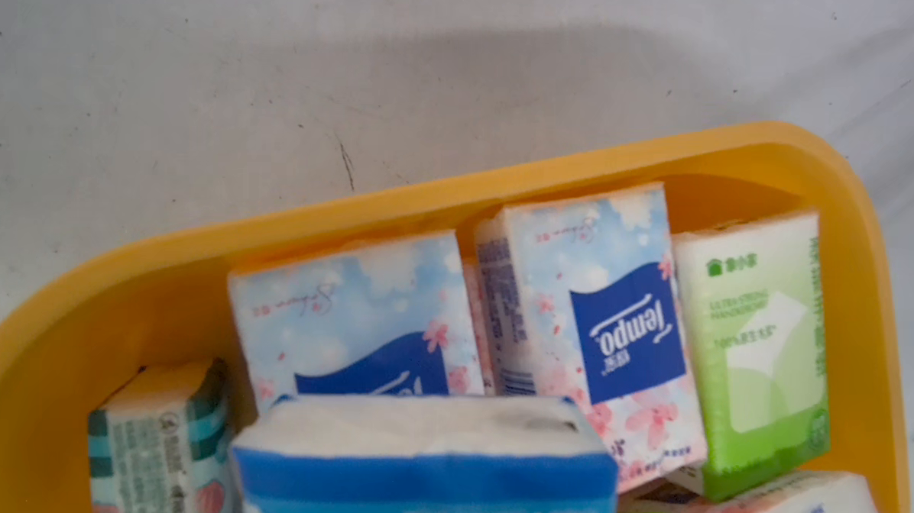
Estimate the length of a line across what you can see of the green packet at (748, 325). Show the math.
Actual span ~ 7.0 cm
Edges: (748, 224), (748, 488)
Apparent span = 488 - 224 = 264 px
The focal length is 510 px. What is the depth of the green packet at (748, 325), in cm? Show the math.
Distance = focal length * actual span / apparent span = 510 * 7.0 / 264 = 13.5 cm
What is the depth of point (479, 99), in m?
0.172
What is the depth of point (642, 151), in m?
0.122
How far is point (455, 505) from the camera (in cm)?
6.6
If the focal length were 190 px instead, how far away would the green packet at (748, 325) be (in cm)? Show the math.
Distance = focal length * actual span / apparent span = 190 * 7.0 / 264 = 5.0 cm
